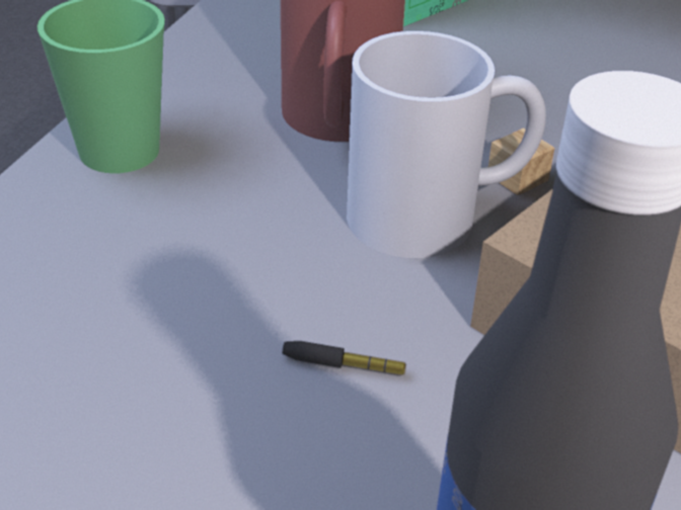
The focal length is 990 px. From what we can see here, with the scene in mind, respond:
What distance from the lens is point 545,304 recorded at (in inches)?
9.14

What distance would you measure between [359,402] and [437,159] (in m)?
0.127

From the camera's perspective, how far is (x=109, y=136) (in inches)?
21.97

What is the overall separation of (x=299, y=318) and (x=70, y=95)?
0.598ft

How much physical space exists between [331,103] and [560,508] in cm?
34.4

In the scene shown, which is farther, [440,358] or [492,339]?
[440,358]

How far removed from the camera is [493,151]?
0.573 metres

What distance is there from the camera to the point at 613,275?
0.713ft

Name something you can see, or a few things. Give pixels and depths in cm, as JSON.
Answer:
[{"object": "cup", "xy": [108, 79], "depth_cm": 53.0}, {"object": "bottle", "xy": [586, 318], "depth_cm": 22.6}, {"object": "mug", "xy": [309, 59], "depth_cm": 58.0}, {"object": "plug", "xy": [338, 357], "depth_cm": 45.7}]

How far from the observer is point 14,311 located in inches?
19.19

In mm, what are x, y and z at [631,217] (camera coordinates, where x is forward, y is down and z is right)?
(208, -8, 61)

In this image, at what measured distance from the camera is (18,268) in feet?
1.679

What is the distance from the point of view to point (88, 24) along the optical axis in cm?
57.1

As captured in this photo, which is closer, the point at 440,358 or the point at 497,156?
the point at 440,358

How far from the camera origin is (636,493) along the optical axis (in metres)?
0.249

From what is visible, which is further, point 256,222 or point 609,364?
point 256,222

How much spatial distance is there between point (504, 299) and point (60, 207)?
25.4cm

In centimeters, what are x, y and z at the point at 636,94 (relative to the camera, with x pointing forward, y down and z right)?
(21.1, -3.4, 6.3)
